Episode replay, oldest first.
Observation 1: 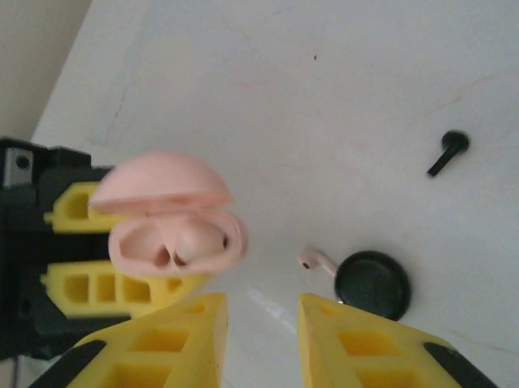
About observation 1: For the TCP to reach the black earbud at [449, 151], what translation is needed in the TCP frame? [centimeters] 11.8 centimeters to the right / 0.6 centimeters up / 12.2 centimeters forward
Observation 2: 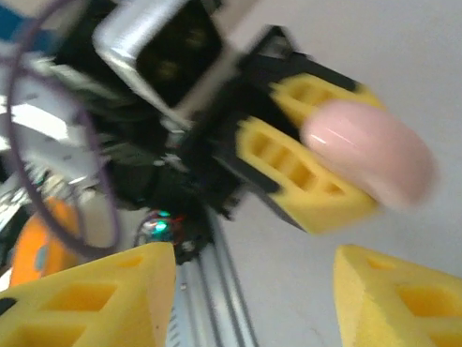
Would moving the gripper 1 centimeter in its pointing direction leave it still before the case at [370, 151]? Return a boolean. True
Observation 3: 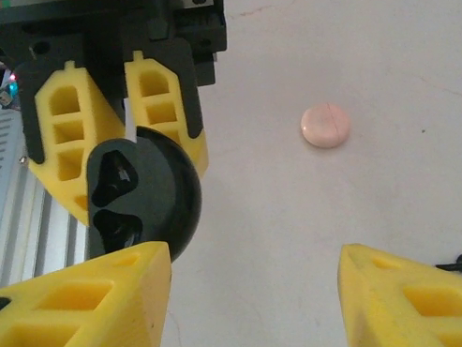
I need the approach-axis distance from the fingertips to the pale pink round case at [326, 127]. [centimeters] 26.3 centimeters
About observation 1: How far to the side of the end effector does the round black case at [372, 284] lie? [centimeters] 7.1 centimeters to the right
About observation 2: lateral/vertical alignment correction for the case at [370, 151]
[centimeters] 3.8 centimeters to the right / 1.2 centimeters up
